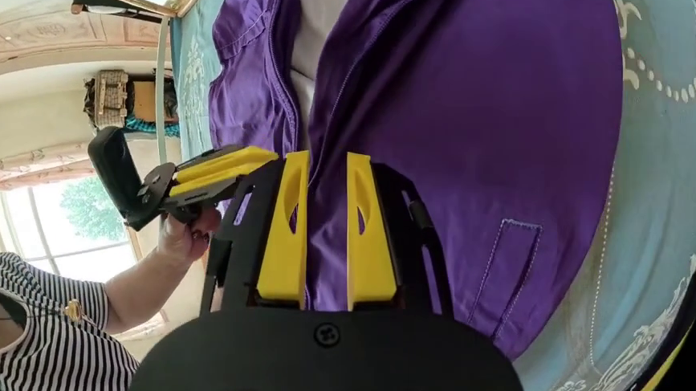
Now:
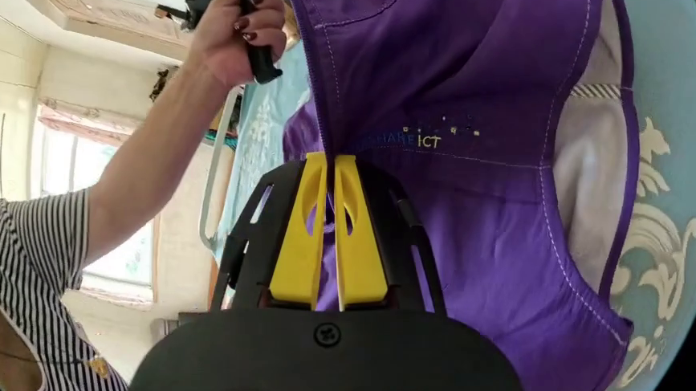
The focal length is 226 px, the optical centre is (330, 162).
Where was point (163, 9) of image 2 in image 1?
[78, 3]
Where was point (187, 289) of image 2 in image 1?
[186, 295]
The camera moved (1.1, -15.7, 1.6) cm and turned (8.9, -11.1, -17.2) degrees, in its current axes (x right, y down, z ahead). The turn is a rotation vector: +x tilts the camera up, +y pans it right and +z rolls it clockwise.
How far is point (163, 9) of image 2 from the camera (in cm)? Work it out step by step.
In image 1: (78, 3)
Lens distortion: too large to triangulate
Depth by eye: about 59.8 cm
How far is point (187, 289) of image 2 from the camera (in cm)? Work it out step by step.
In image 1: (186, 295)
Lens distortion: too large to triangulate
Depth by eye: about 216.4 cm
